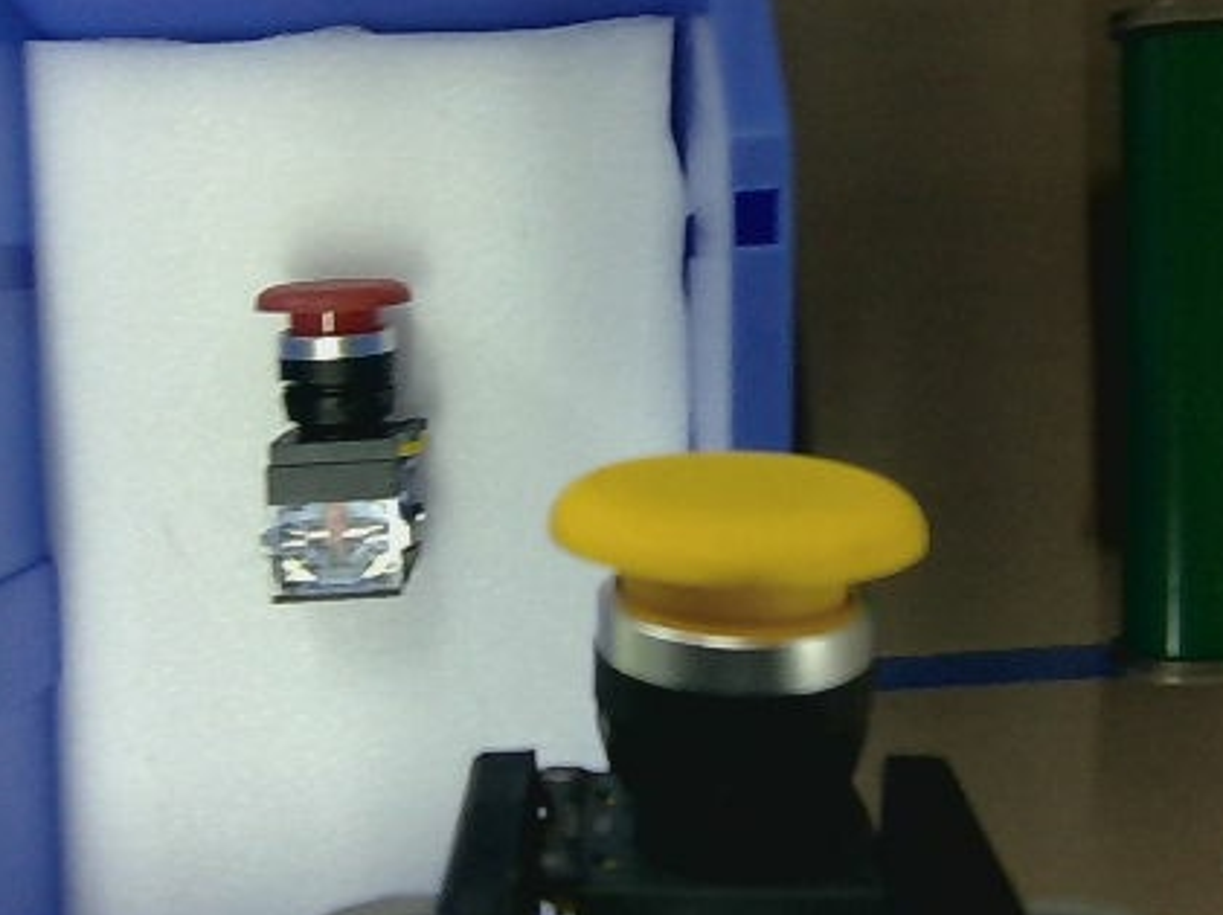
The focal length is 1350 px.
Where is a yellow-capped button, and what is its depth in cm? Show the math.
Position in the image: (727, 544)
Endpoints: (559, 543), (925, 543)
Size in the image = 925 - 559 = 366 px
True size ≈ 4.1 cm
Distance = focal length * true size / size in the image = 1350 * 4.1 / 366 = 15.1 cm
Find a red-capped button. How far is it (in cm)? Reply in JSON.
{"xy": [329, 306], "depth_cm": 32.2}
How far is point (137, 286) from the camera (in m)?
0.357
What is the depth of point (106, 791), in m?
0.364
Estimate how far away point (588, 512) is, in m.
0.150
